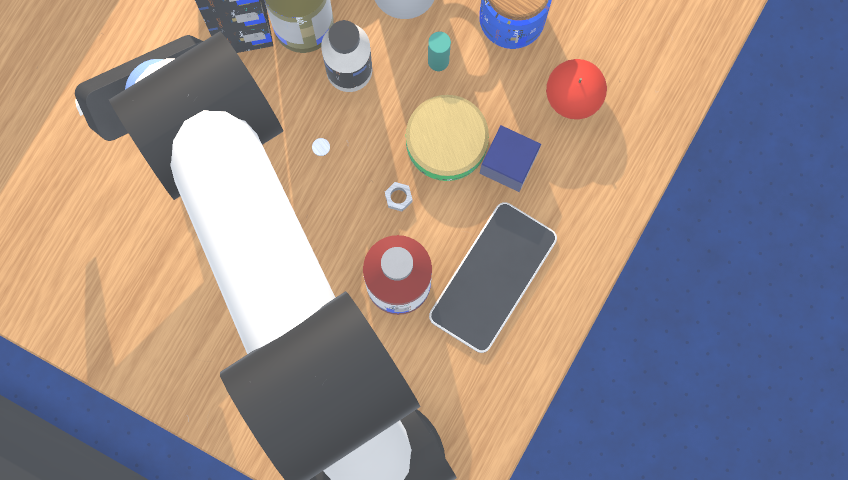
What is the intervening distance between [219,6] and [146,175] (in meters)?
0.222

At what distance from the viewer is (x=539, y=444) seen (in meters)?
2.122

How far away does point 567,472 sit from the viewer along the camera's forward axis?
2.115 meters

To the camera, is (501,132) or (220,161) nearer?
(220,161)

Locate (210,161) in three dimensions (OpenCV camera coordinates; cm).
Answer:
(-17.0, -6.2, 114.3)

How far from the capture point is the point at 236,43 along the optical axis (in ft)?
4.863

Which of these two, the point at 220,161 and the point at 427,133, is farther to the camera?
the point at 427,133

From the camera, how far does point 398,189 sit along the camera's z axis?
1.488 m

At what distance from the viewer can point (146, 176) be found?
1492 mm

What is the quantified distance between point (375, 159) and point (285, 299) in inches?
18.13

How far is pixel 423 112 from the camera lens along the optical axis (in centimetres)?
146.9

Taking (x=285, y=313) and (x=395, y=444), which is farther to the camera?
(x=395, y=444)

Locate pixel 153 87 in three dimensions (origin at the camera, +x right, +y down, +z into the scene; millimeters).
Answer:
(-223, -126, 1183)

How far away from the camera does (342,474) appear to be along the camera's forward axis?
1.153 metres

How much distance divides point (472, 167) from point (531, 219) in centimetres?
8.2

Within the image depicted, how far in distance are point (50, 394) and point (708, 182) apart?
1.037 meters

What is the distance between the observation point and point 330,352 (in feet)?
3.317
